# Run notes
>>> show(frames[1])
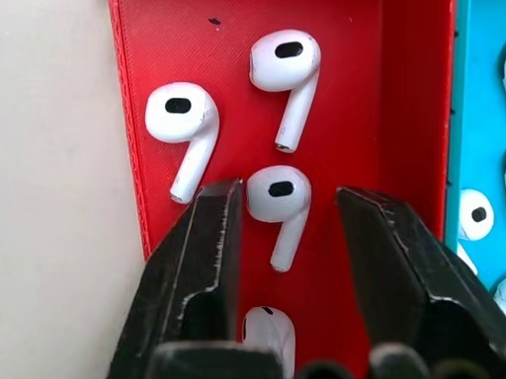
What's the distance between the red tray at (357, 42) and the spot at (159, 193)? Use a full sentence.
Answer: Going straight from the red tray at (357, 42) to the spot at (159, 193) covers 6.8 cm.
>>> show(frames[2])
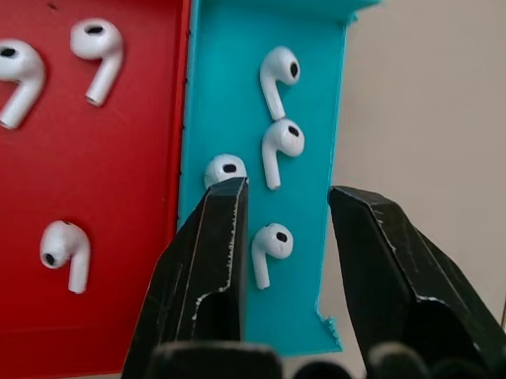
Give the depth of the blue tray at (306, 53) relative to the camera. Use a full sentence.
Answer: Looking through the camera, the blue tray at (306, 53) is about 16.4 cm away.
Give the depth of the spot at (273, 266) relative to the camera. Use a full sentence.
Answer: The camera is separated from the spot at (273, 266) by 17.6 cm.
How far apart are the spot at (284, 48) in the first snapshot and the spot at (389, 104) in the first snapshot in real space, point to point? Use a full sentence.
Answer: Taking depth into account, the spot at (284, 48) in the first snapshot and the spot at (389, 104) in the first snapshot are 3.3 cm apart.
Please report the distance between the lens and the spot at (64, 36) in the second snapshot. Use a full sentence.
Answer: The camera sees the spot at (64, 36) in the second snapshot at a depth of 14.0 cm.
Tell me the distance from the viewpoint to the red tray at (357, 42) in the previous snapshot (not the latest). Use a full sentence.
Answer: From the lens, the red tray at (357, 42) in the previous snapshot (not the latest) is about 10.3 cm away.
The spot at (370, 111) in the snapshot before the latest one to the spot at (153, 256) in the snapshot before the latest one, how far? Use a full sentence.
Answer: The direct distance between the spot at (370, 111) in the snapshot before the latest one and the spot at (153, 256) in the snapshot before the latest one works out to 7.2 cm.
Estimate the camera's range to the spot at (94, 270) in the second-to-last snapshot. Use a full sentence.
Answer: In camera coordinates, the spot at (94, 270) in the second-to-last snapshot has a depth of 11.4 cm.
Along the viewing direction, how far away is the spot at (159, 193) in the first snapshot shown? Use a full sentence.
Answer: In camera coordinates, the spot at (159, 193) in the first snapshot shown has a depth of 10.8 cm.
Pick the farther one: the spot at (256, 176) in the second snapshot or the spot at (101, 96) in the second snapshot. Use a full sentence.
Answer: Comparing the spot at (256, 176) in the second snapshot with the spot at (101, 96) in the second snapshot, the object at greater depth is the spot at (256, 176) in the second snapshot.
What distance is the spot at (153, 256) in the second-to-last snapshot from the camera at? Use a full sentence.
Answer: From the lens, the spot at (153, 256) in the second-to-last snapshot is about 6.9 cm away.
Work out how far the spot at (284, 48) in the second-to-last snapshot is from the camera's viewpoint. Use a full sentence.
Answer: The scene depth at the spot at (284, 48) in the second-to-last snapshot is 9.3 cm.
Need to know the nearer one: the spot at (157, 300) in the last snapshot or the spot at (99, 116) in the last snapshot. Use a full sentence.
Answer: When the spot at (157, 300) in the last snapshot and the spot at (99, 116) in the last snapshot are compared by distance to the camera, the closer is the spot at (157, 300) in the last snapshot.
